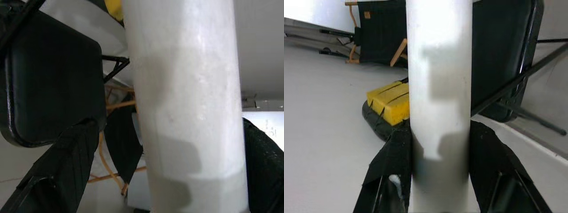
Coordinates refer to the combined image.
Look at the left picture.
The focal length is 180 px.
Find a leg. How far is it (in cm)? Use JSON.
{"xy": [186, 111], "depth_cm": 6.1}
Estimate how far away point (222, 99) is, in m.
0.061
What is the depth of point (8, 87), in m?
0.430
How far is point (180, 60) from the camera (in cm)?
6.1
